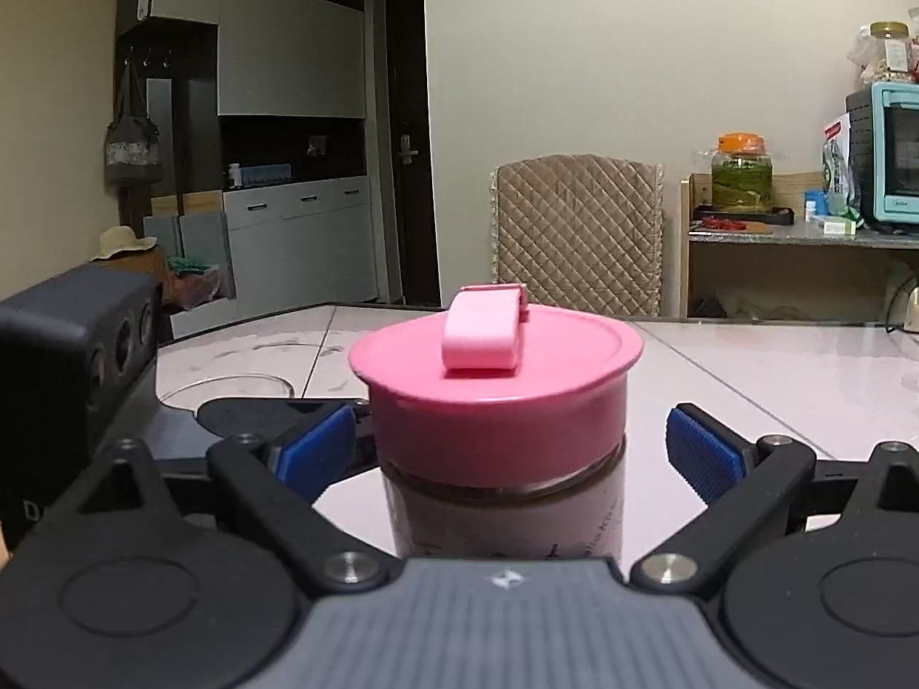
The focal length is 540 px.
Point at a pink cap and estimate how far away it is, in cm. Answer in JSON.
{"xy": [500, 391], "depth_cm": 13.4}
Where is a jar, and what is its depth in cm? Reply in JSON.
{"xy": [739, 167], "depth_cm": 112.4}
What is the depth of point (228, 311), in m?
2.24
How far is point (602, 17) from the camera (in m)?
1.30
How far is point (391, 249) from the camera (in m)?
3.37
